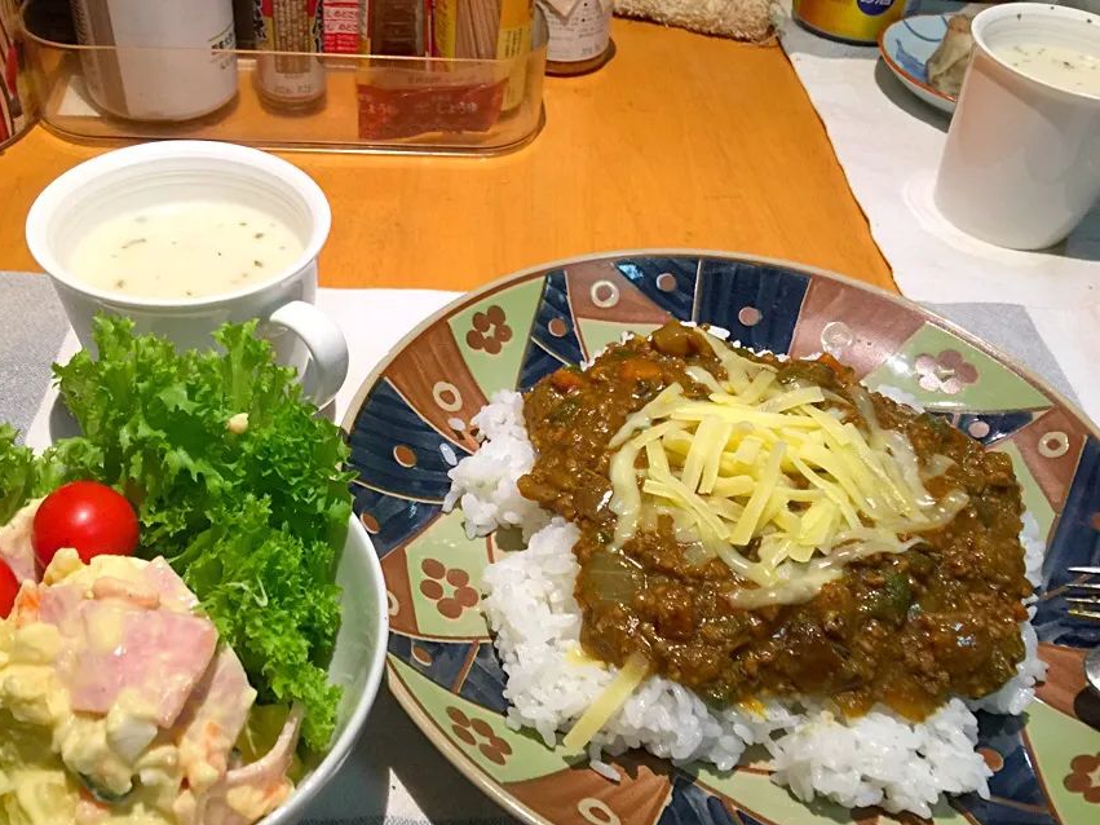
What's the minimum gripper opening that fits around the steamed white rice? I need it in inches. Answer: 7.3
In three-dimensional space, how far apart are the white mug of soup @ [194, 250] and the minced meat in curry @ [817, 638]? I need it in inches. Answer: 9.8
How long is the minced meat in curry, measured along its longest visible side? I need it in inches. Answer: 6.4
